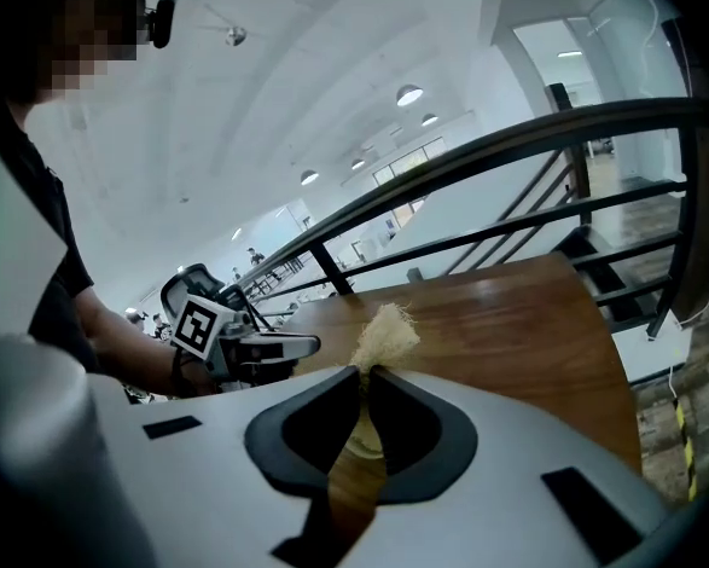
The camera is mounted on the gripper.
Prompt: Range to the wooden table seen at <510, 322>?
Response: Depth: 25.7 cm.

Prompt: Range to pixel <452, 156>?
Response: Depth: 34.0 cm.

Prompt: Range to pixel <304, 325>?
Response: Depth: 72.6 cm.

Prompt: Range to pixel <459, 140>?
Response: Depth: 461.2 cm.

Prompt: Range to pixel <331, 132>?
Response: Depth: 441.5 cm.

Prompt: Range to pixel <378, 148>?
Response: Depth: 543.6 cm.

